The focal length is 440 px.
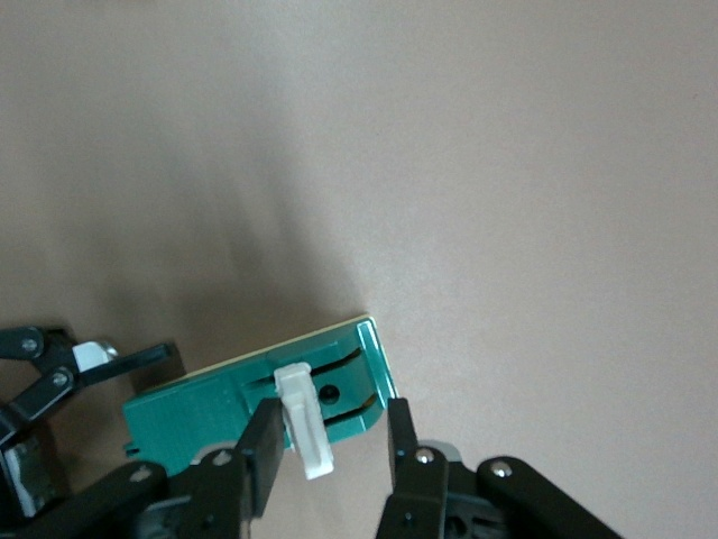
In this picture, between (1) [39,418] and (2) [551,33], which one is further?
(2) [551,33]

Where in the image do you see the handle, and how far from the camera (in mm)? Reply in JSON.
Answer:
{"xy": [305, 431], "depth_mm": 152}

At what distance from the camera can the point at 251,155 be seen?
0.23 m

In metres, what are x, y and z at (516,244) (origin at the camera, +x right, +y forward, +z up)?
(0.085, 0.238, 0.015)

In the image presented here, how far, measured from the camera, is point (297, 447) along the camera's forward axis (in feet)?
0.50

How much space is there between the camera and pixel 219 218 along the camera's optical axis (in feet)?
0.74

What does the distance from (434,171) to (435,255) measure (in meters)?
0.05

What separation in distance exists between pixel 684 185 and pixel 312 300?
0.731ft

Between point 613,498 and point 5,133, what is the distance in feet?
1.23

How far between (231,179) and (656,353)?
0.836ft

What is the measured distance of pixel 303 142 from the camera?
0.23m

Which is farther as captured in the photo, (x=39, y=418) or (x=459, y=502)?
(x=39, y=418)

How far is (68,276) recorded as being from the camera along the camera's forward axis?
21.7 cm

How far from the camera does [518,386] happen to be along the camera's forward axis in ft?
0.78

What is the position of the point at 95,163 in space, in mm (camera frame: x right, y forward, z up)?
(-135, 219, 55)

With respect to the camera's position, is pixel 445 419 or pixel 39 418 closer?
pixel 39 418

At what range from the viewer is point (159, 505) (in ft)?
0.35

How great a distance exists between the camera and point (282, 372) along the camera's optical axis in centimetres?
16.7
